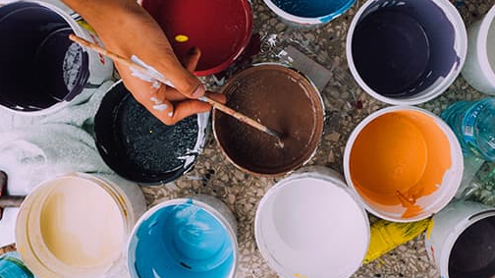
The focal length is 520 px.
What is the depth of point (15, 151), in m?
0.736
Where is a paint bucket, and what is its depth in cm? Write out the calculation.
Pixel: (78, 227)
Edge pixels: (24, 260), (138, 189)
Span in the image = √((138 - 24)² + (260 - 189)²) = 134 px
Real span ≈ 18.3 cm
Distance = focal length × real span / span in the image = 520 × 18.3 / 134 = 71.0 cm
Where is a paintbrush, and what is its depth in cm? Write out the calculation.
Pixel: (169, 83)
Edge pixels: (69, 36), (281, 137)
Span in the image = √((281 - 69)² + (137 - 36)²) = 235 px
Real span ≈ 28.4 cm
Distance = focal length × real span / span in the image = 520 × 28.4 / 235 = 62.8 cm
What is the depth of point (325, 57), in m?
0.749
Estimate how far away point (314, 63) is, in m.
0.747
